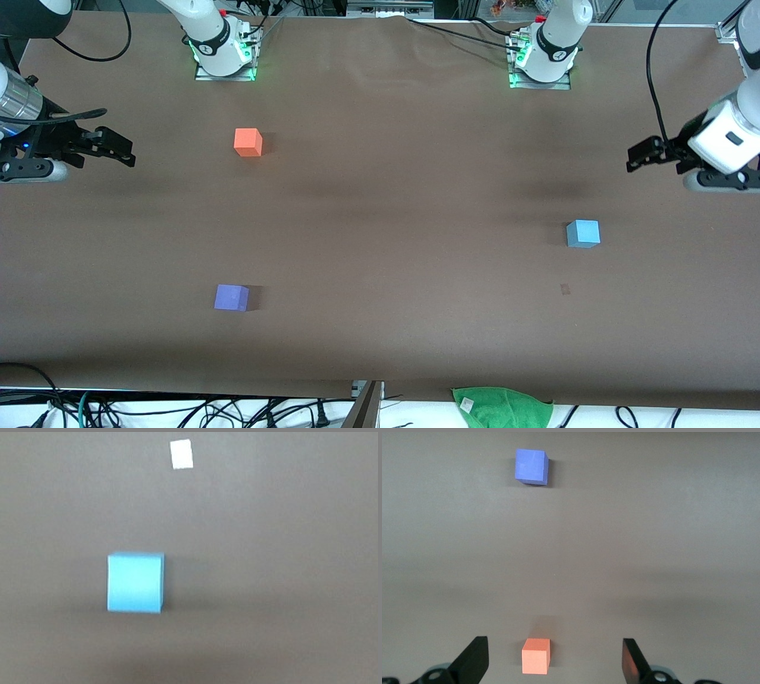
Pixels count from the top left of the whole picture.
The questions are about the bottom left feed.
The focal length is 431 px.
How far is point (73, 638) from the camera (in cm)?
53.9
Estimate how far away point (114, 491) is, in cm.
50.4
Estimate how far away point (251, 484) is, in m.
0.502
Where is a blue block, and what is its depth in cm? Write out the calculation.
Pixel: (134, 583)
Edge pixels: (134, 611), (136, 552)
Span in the image = sqrt((136 - 134)^2 + (611 - 552)^2) = 59 px
Physical span ≈ 6.6 cm
Distance = focal length * physical span / span in the image = 431 * 6.6 / 59 = 48.2 cm
